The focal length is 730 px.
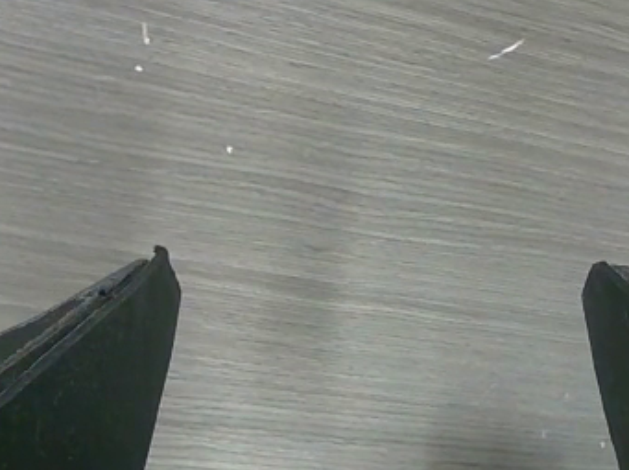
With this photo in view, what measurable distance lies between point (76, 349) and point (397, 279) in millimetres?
257

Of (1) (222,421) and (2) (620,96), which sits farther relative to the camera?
(2) (620,96)

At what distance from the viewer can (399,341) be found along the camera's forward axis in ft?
1.145

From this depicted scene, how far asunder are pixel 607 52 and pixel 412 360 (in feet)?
0.680

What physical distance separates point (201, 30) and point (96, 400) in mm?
268

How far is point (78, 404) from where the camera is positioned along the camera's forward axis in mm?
108

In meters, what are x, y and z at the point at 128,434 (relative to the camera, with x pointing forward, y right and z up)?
(0.128, -0.031, -0.033)

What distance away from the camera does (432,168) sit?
14.31 inches

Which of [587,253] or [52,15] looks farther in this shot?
[587,253]

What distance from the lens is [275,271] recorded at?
13.50 inches

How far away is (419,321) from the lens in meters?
0.352

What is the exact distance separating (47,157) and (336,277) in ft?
0.458

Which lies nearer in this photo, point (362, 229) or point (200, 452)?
point (200, 452)

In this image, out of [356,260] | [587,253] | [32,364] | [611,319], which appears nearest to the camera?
[32,364]

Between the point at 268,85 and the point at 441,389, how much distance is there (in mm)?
170

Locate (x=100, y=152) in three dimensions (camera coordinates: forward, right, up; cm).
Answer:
(33.6, -9.5, 3.8)

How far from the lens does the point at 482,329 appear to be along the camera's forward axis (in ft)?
1.173

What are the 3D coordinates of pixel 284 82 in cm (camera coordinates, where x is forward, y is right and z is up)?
(35.5, -1.4, 7.5)

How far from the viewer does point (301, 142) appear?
35.3 centimetres

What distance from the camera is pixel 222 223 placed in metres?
0.341

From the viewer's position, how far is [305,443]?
33.6cm

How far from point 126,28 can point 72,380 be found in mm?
272

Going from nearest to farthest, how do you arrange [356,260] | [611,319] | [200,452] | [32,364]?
[32,364]
[611,319]
[200,452]
[356,260]
